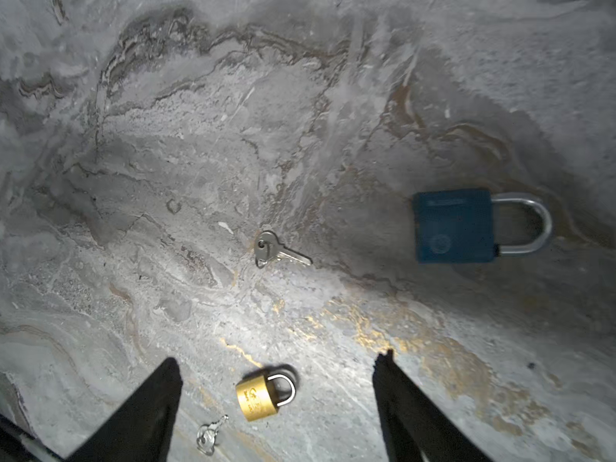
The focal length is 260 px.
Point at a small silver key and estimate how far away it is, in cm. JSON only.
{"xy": [271, 251], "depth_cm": 18.5}
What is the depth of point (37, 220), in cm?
26.6
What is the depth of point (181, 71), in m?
0.211
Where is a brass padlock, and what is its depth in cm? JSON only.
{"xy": [255, 390], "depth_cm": 17.7}
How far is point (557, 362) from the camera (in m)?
0.135
